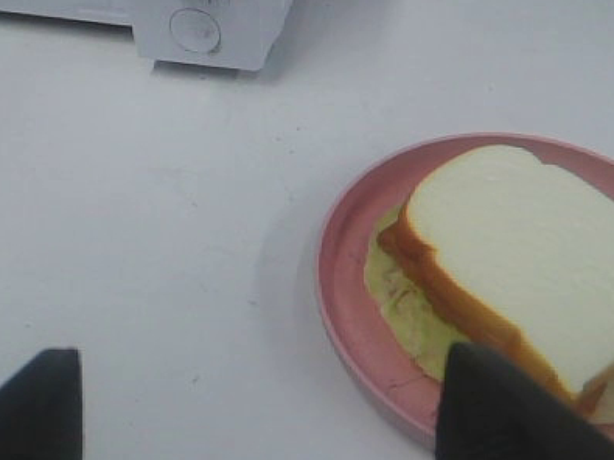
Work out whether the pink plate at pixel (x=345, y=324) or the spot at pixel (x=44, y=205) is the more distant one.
spot at pixel (x=44, y=205)
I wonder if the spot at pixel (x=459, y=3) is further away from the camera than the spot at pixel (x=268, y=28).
yes
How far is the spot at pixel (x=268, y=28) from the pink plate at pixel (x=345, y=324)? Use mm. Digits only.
222
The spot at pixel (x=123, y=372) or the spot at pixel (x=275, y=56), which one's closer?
spot at pixel (x=123, y=372)
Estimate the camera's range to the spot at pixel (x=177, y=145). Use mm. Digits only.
512
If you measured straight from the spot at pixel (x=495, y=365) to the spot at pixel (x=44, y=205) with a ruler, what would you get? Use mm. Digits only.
413
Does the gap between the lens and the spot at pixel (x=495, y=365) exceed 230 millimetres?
no
